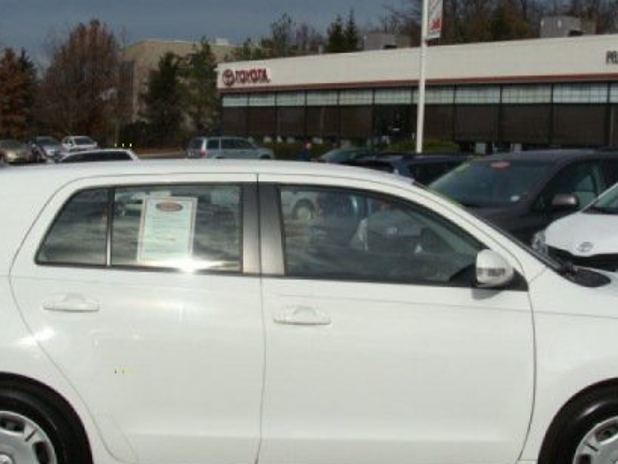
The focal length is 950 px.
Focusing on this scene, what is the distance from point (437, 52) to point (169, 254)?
4089 centimetres

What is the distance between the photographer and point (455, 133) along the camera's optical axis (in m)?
43.8

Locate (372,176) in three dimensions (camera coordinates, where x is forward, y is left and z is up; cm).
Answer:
(459, -31, 27)

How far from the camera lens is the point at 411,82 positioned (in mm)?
45068

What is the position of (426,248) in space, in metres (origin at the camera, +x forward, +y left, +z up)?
(4.50, -0.56, -0.08)

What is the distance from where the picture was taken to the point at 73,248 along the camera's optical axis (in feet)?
14.4

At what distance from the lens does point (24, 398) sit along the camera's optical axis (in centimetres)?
423

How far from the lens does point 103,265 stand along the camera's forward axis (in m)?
4.37

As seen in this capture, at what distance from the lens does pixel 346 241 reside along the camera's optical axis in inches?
176

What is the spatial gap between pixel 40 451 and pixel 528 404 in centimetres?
220

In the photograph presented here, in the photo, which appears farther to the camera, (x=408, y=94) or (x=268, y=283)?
(x=408, y=94)

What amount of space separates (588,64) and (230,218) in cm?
3565

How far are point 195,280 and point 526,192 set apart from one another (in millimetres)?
7182

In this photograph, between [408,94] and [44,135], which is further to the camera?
[44,135]

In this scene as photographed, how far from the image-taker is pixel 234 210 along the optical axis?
4.44 metres

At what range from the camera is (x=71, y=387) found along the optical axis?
4.22 m

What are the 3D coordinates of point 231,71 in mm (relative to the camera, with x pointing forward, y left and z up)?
(56809, 4625, 9614)

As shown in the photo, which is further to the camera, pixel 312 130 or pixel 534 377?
pixel 312 130

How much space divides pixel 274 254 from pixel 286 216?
21cm

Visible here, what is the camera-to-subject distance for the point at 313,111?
169 feet

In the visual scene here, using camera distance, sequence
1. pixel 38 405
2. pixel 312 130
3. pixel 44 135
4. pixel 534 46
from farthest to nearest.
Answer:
pixel 44 135, pixel 312 130, pixel 534 46, pixel 38 405

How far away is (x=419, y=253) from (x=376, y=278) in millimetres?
264

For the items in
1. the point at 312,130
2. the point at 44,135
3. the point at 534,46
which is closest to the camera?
the point at 534,46
